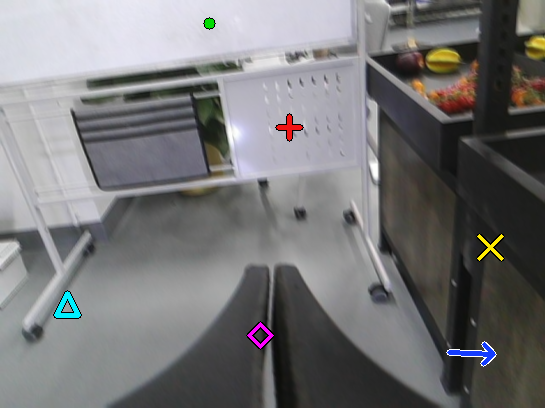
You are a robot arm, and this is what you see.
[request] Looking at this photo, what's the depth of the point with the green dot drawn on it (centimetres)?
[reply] 128 cm.
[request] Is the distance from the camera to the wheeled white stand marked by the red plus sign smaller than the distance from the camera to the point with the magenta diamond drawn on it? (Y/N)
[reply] N.
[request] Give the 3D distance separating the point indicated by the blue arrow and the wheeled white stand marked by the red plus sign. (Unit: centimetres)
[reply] 90 cm.
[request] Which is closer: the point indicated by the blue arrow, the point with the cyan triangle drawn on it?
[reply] The point indicated by the blue arrow.
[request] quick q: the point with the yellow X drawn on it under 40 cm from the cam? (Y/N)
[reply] N.
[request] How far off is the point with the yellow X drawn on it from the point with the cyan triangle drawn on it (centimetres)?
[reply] 149 cm.
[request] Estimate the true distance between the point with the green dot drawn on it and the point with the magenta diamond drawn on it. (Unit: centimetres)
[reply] 133 cm.
